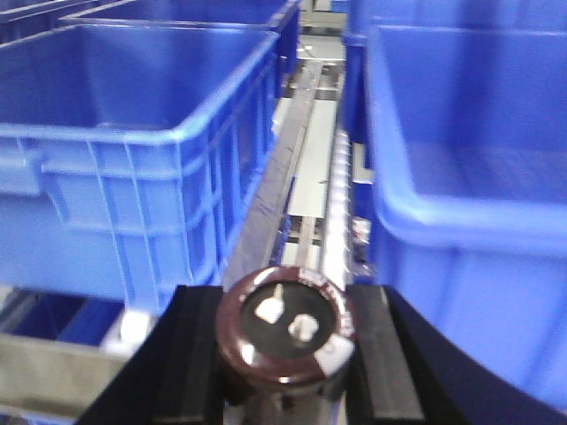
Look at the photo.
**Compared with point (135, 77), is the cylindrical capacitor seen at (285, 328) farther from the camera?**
No

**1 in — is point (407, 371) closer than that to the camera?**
No

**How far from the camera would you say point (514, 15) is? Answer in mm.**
593 mm

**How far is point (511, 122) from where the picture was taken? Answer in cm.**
64.5 cm

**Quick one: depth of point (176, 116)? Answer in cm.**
71.3 cm

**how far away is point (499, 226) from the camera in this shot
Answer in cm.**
21.8 cm

